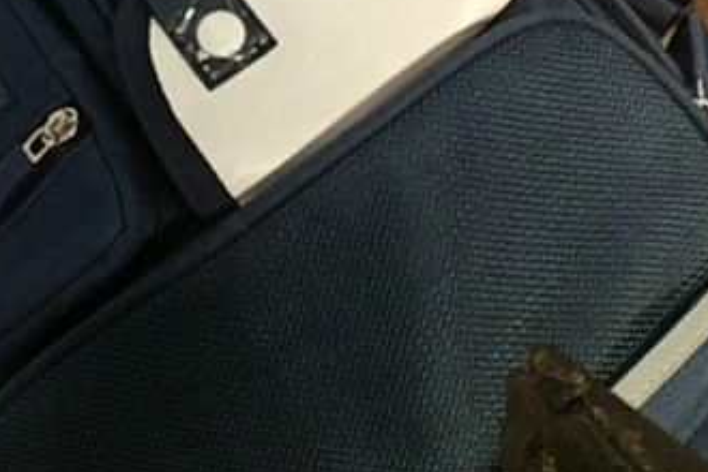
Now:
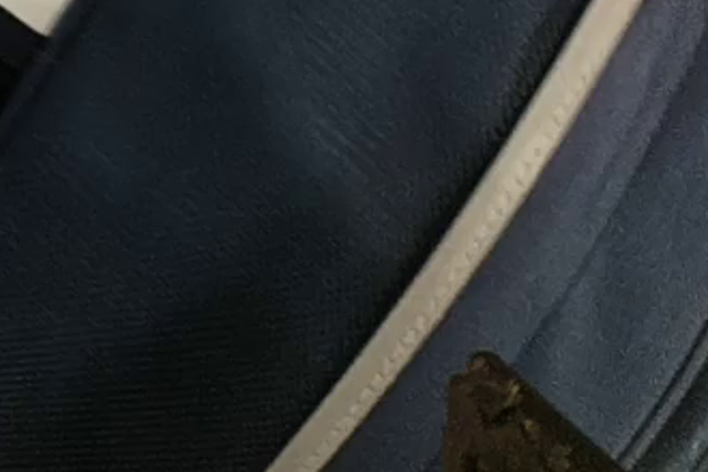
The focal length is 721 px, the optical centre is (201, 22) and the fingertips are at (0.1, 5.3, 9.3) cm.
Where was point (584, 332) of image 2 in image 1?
out of view
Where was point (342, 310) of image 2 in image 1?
out of view
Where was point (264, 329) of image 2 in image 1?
out of view
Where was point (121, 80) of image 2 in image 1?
[297, 264]
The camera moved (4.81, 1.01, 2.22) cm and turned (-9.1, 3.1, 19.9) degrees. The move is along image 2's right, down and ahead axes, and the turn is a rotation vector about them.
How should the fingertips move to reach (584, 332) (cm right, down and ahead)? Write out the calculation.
Same point in image 1: out of view, so can't triangulate
Depth ~ 12.8 cm
Right of the camera ~ 8.1 cm
Down from the camera ~ 6.5 cm
Offset = (right, down, depth) - fingertips = (8.1, 6.5, 12.8) - (0.1, 5.3, 9.3) = (8.0, 1.2, 3.5) cm
If I closed now, would that point be between the fingertips? no
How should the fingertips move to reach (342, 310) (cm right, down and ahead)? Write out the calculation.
Same point in image 1: out of view, so can't triangulate
Depth ~ 14.2 cm
Right of the camera ~ 3.0 cm
Down from the camera ~ 6.1 cm
Offset = (right, down, depth) - fingertips = (3.0, 6.1, 14.2) - (0.1, 5.3, 9.3) = (2.9, 0.8, 4.9) cm
If I closed now, would that point be between the fingertips? no
